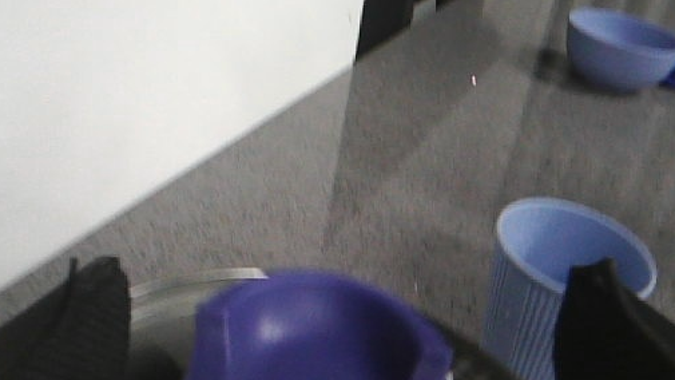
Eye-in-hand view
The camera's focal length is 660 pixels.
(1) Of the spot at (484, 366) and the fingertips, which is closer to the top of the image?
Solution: the fingertips
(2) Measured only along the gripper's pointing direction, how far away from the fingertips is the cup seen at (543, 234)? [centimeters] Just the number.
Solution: 23.8
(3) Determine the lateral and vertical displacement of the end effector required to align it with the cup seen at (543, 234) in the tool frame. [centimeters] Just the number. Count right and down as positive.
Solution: (11.7, 12.5)
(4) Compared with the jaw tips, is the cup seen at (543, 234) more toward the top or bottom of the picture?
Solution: top
